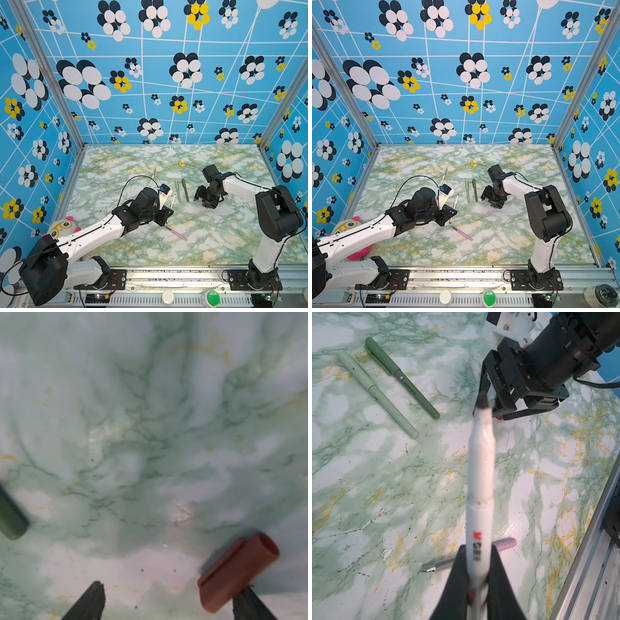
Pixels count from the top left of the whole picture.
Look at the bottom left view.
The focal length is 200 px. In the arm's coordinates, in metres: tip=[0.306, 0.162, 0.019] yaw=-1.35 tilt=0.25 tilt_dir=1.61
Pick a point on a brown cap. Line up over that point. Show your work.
Brown cap: pixel (238, 571)
Spot straight below the gripper: (169, 575)
Offset right in the picture ≈ 0.030 m
Offset up in the picture ≈ 0.019 m
Picture right, in the arm's axes = (cos(yaw), sin(yaw)) = (cos(-1.35), sin(-1.35)) = (0.219, -0.976)
Picture up, in the arm's axes = (-sin(yaw), cos(yaw)) = (0.976, 0.219)
Move = offset right * picture right + offset up * picture up = 0.030 * (0.219, -0.976) + 0.019 * (0.976, 0.219) = (0.025, -0.025) m
New position = tip + move = (0.306, 0.162) + (0.025, -0.025) = (0.331, 0.137) m
Distance to move = sqrt(0.025^2 + (-0.025)^2) = 0.035 m
Lined up before the move (within 0.02 m)? 0.035 >= 0.02, so no
